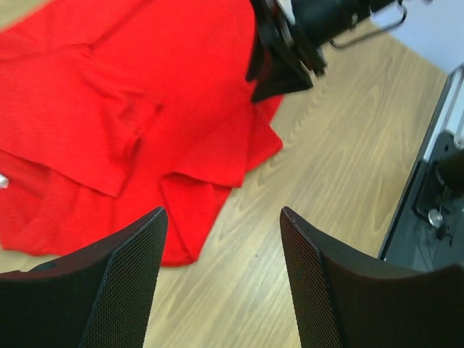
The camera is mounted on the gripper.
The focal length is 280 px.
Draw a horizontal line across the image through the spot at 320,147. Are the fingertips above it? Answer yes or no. no
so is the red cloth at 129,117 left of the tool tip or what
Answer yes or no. yes
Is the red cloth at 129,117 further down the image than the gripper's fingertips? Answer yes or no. no
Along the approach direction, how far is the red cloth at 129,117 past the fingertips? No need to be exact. 8 inches
